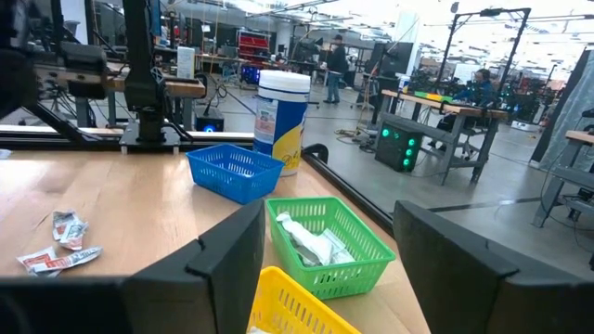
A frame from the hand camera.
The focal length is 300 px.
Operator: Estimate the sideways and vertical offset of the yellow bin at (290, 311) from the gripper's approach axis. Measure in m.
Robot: In gripper coordinates, pointing the fingers straight at the yellow bin at (290, 311) calls for a shift of 0.018 m to the left and 0.159 m down.
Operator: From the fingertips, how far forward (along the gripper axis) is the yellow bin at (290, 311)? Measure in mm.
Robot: The yellow bin at (290, 311) is 111 mm ahead.
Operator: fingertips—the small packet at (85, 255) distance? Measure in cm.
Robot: It's 36.5 cm.
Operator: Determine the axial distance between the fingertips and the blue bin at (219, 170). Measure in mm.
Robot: 395 mm along the approach axis.
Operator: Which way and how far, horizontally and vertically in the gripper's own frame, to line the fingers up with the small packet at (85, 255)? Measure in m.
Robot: Move the gripper 0.260 m to the left and 0.164 m down.
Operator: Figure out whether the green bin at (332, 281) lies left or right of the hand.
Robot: I'd say right.
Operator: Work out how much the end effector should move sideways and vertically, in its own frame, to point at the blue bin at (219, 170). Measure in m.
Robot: Aligning the claw with the blue bin at (219, 170) in the gripper's frame takes 0.148 m to the left and 0.133 m down.
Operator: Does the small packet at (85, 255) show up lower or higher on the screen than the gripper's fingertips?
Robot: In the photo, the small packet at (85, 255) appears lower than the gripper's fingertips.
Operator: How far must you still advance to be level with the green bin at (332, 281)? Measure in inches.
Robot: Estimated 6.9 in.
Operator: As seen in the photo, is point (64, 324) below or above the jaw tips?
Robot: In the photo, point (64, 324) is below the jaw tips.
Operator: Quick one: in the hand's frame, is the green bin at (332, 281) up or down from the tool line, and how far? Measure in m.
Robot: The gripper's vertical error to the green bin at (332, 281), expressed in its own frame, is 0.181 m down.
